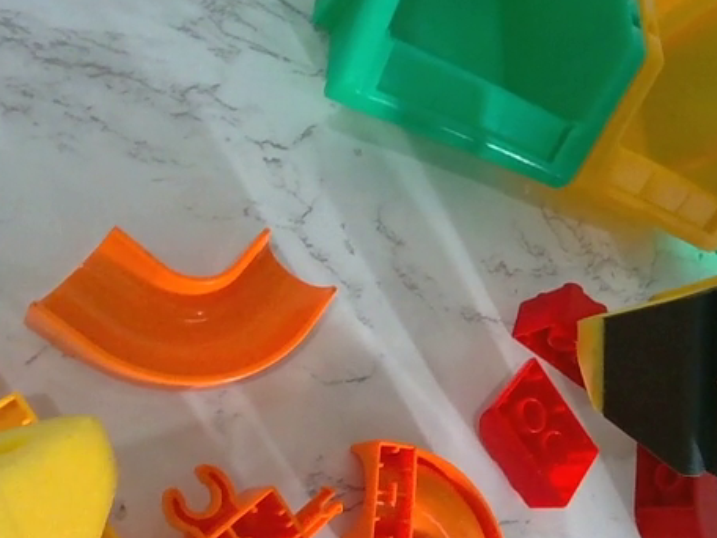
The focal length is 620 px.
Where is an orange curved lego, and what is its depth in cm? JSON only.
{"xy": [150, 324], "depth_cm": 17.4}
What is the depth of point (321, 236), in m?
0.232
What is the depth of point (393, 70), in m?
0.224
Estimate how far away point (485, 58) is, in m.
0.321
